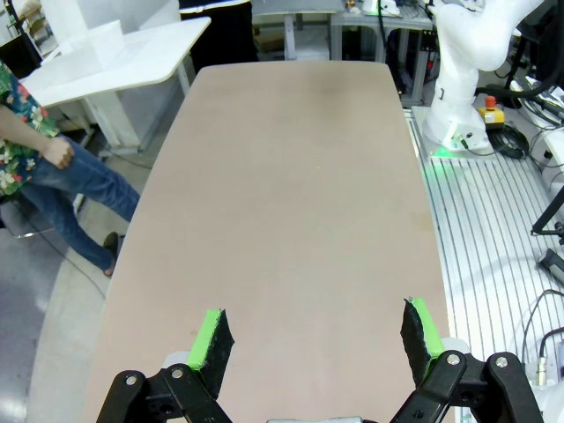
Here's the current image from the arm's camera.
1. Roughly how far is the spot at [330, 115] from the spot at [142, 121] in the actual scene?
1.824 m
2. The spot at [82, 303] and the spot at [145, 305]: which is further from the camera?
the spot at [82, 303]
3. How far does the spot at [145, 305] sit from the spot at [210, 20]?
1.340 m
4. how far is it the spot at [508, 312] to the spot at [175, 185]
0.789 m
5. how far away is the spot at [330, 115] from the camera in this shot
0.757 m
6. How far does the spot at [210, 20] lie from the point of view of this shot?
1.290 m
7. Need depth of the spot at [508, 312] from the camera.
0.565 m
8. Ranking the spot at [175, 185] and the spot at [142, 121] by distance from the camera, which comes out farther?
the spot at [142, 121]
